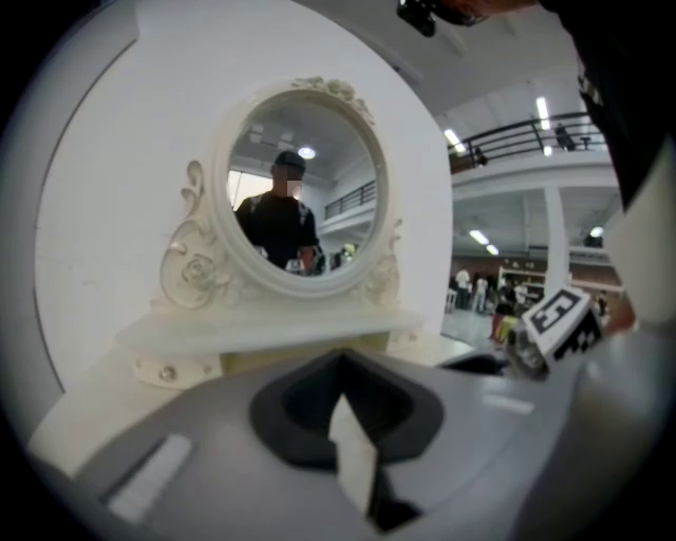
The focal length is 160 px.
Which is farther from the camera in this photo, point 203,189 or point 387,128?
point 387,128

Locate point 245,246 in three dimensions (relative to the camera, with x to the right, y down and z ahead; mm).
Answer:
(-189, -49, 291)

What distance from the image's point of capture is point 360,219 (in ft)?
1.60

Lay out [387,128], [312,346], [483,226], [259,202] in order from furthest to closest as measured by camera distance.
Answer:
1. [483,226]
2. [387,128]
3. [312,346]
4. [259,202]

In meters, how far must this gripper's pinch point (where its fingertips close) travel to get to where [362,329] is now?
0.24

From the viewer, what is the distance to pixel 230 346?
20.7 centimetres

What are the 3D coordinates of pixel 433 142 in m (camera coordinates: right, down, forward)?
(0.576, -0.792, 0.732)

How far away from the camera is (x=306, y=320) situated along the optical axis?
368 mm

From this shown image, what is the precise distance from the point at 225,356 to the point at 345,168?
568mm

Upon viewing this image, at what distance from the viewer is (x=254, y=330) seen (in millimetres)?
274

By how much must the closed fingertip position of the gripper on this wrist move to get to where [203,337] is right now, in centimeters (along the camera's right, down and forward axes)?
(-23.2, 5.6, 9.3)

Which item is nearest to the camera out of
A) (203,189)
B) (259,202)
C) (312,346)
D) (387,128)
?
(203,189)

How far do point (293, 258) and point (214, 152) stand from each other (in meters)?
0.30

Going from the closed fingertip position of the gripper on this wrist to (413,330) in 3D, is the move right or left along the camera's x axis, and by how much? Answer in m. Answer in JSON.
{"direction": "right", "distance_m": 0.209}

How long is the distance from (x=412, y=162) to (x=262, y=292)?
0.77m

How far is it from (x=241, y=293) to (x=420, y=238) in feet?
2.20

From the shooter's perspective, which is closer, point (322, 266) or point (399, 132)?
point (322, 266)

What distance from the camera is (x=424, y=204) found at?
2.112 ft

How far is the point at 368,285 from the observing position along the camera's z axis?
1.561 ft

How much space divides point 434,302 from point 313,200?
753 millimetres

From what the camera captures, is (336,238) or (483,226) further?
(483,226)

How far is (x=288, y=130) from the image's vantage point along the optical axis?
34.0cm

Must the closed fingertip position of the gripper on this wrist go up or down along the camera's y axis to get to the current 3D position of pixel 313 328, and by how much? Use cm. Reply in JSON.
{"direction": "down", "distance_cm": 6.7}

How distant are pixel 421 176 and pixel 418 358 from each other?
74.6 cm

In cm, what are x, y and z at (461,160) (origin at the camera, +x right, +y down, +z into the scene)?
(254.2, -232.9, 244.5)

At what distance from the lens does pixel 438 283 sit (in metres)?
0.76

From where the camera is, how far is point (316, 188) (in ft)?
1.33
